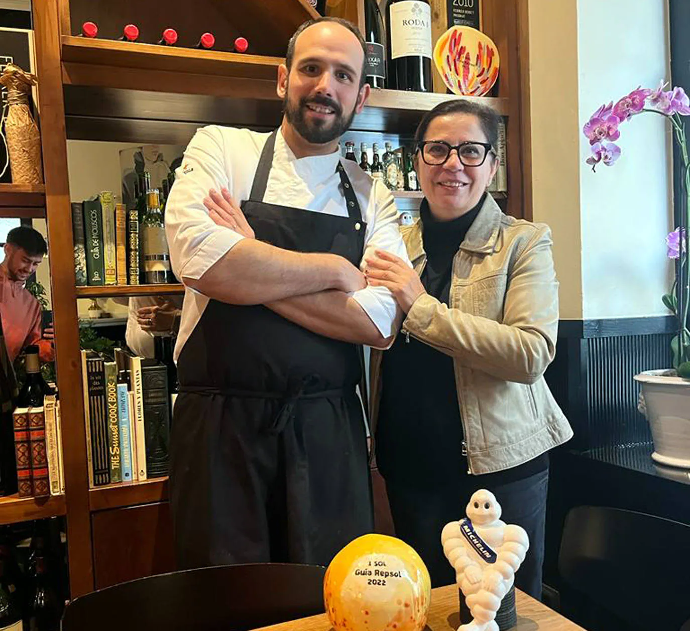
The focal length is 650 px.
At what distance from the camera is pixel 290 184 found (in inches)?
54.3

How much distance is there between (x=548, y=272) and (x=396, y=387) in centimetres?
42

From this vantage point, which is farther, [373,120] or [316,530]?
[373,120]

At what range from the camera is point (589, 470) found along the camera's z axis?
188 cm

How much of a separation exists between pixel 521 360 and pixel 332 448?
430mm

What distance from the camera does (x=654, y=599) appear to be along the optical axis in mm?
1052

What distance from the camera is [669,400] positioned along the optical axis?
166 centimetres

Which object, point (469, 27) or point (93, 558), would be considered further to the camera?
point (469, 27)

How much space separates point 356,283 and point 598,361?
981 millimetres

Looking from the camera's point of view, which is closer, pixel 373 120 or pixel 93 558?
pixel 93 558

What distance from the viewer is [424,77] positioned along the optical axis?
196cm

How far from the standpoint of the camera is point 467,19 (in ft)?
6.98

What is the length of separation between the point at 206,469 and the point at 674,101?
1466mm

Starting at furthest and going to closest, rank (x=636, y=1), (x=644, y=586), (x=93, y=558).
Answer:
(x=636, y=1), (x=93, y=558), (x=644, y=586)

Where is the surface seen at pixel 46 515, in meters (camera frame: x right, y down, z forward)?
(-0.71, 0.48, 1.55)

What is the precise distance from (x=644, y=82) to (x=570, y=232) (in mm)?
529

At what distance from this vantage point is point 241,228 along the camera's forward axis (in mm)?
1270

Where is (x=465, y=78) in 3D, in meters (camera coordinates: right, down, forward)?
(0.38, -0.74, 2.03)

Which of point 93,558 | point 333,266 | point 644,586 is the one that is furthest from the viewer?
point 93,558

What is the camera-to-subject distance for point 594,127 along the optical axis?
1.72 m

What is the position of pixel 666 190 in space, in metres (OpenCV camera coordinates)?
(1.00, -0.39, 2.01)

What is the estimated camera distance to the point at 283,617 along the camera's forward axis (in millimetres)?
912

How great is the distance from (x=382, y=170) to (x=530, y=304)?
2.68 ft
